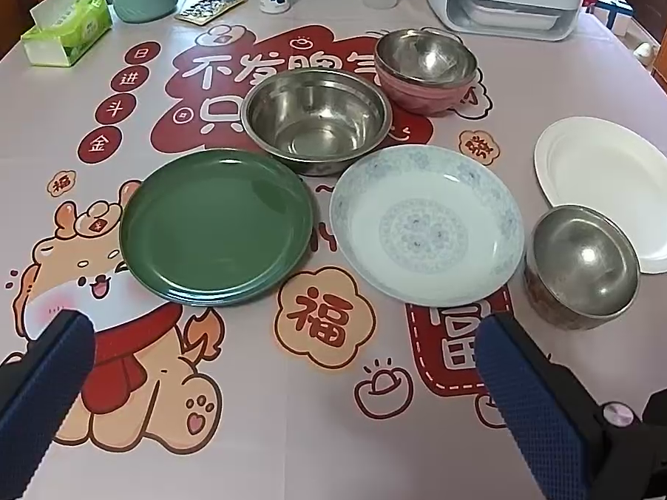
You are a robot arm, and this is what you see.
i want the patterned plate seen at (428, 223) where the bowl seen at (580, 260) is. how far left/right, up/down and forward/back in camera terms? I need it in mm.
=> 125 mm to the right; 30 mm down; 74 mm back
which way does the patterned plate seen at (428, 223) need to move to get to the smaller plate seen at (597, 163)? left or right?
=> right
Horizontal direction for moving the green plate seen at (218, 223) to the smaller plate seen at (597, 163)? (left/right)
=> right
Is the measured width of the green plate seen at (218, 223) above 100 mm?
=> yes
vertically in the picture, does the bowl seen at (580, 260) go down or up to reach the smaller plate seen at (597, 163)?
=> up
